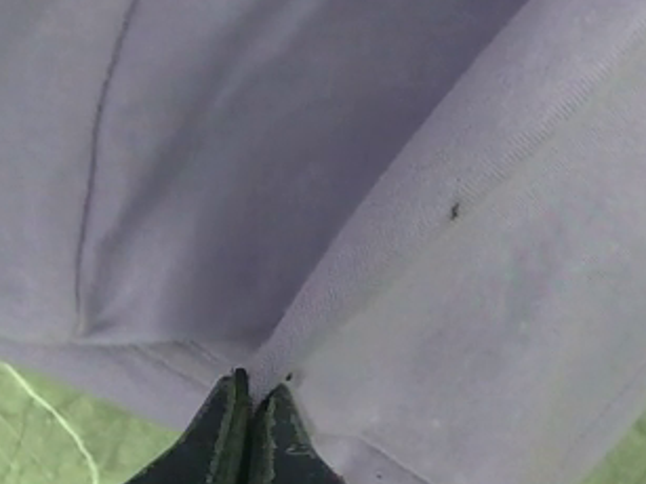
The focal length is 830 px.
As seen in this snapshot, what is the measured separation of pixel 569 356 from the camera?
0.671ft

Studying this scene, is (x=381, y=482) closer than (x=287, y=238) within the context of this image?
No

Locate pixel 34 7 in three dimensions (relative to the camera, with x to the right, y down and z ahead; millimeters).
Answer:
(-57, -46, 163)

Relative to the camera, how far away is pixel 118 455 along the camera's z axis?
0.686 ft

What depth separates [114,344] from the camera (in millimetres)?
188

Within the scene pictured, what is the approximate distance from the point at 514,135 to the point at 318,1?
5.0 centimetres

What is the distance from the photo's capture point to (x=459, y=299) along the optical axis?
0.194 metres

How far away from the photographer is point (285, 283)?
7.44 inches

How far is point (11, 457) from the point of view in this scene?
0.672ft

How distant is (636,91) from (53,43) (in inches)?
4.82

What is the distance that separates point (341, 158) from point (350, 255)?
0.033 metres

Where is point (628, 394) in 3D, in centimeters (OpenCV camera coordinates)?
(8.1, 4.1, 21.8)

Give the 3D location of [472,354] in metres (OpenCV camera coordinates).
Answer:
(0.036, 0.028, 0.201)

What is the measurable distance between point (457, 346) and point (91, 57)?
0.106m

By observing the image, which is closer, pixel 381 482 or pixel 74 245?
pixel 74 245

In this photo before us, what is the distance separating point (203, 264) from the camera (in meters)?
0.185

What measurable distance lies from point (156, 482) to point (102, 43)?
0.103m

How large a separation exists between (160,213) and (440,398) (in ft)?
0.271

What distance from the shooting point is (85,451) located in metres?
0.207

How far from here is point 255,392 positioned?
0.451 feet
